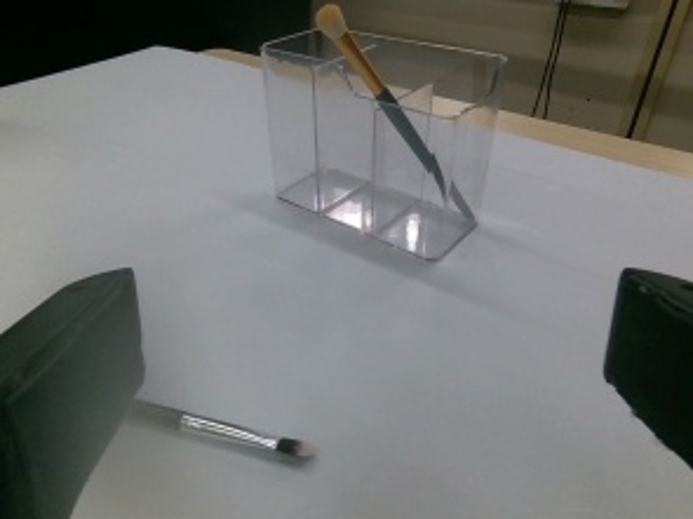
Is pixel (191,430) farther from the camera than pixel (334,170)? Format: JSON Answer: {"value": false}
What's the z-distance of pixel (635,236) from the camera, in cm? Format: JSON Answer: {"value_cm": 30.8}
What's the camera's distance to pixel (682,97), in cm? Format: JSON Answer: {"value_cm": 129.7}
